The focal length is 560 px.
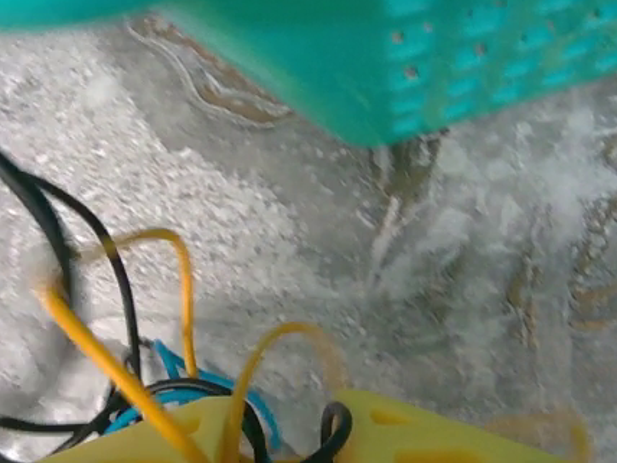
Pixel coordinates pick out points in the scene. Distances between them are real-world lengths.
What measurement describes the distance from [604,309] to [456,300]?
2.9 cm

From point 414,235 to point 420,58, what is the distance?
0.054 meters

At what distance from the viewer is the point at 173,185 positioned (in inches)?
5.92

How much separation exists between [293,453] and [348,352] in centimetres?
2.4

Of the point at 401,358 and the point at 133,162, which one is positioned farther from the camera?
the point at 133,162

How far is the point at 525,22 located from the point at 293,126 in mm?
74

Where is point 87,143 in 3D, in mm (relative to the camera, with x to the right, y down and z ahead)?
(-65, -26, 162)

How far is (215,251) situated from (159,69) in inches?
2.45

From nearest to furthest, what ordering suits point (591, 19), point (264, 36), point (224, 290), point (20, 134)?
point (264, 36) < point (591, 19) < point (224, 290) < point (20, 134)

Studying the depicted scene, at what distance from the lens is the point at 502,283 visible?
0.124 m

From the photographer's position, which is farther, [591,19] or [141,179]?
[141,179]

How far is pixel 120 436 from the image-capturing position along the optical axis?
0.249ft

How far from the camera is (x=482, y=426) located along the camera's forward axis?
0.381 feet

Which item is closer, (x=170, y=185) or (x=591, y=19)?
(x=591, y=19)

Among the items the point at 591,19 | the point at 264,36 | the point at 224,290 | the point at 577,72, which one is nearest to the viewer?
the point at 264,36

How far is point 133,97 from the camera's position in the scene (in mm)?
164

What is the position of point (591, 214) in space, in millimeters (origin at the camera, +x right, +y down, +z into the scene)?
(61, -4, 125)

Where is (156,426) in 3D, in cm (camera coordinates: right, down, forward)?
(-2.0, 2.6, 7.4)

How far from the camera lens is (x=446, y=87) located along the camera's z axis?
0.338ft

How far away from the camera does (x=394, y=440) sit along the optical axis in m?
0.075

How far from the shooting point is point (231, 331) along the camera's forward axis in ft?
0.439

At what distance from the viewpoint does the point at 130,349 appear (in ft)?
0.444

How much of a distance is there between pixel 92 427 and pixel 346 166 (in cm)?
8.7
